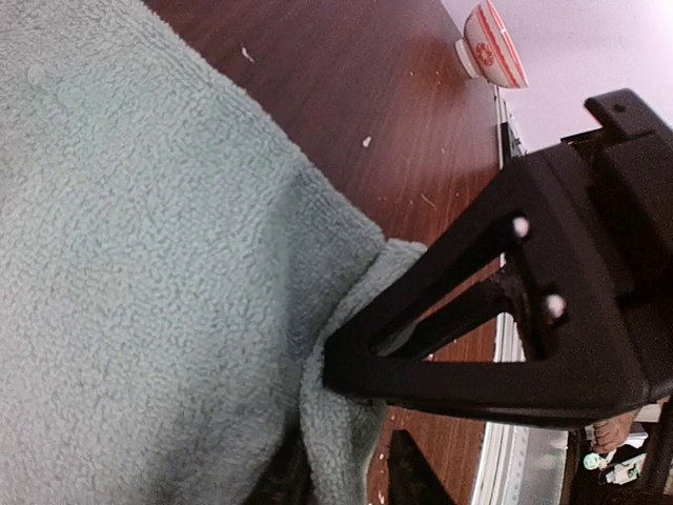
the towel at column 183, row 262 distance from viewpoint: 7.9 cm
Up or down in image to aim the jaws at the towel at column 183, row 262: up
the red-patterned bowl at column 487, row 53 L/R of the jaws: right
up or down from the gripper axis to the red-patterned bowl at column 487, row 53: up
